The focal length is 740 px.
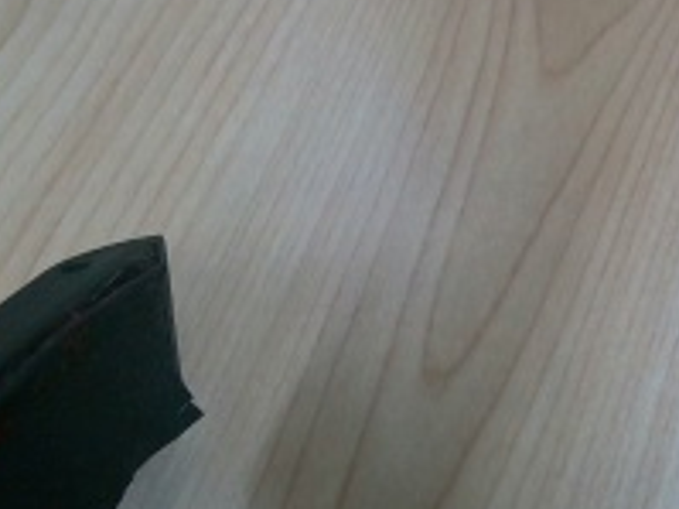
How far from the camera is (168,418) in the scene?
92 mm

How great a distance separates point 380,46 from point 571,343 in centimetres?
6.8

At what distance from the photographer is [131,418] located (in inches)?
3.33

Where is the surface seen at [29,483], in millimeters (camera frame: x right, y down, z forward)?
(-27, 20, 69)

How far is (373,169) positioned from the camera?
131 mm

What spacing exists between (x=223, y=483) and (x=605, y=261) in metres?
0.068

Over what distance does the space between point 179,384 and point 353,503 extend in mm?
32

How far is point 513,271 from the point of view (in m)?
0.117

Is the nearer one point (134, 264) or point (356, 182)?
point (134, 264)

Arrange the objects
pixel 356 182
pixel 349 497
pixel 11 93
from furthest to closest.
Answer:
pixel 11 93
pixel 356 182
pixel 349 497

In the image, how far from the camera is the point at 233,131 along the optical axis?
5.54 inches

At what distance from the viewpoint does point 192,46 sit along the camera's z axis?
152 millimetres

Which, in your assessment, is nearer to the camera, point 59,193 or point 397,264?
point 397,264

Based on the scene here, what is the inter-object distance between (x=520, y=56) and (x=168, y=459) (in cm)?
9.1

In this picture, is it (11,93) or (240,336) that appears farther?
(11,93)

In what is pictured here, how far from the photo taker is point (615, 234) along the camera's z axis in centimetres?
11.5

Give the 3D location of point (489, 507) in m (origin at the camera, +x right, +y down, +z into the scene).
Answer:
(0.021, 0.036, 0.104)

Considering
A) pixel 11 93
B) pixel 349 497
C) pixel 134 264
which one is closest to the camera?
pixel 134 264

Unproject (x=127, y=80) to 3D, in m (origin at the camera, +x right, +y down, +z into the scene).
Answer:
(-0.040, -0.034, 0.152)

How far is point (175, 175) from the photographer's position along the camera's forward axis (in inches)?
5.49

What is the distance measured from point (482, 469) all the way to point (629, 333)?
3.0cm

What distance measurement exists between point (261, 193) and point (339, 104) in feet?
0.072

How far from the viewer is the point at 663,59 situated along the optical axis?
0.415ft
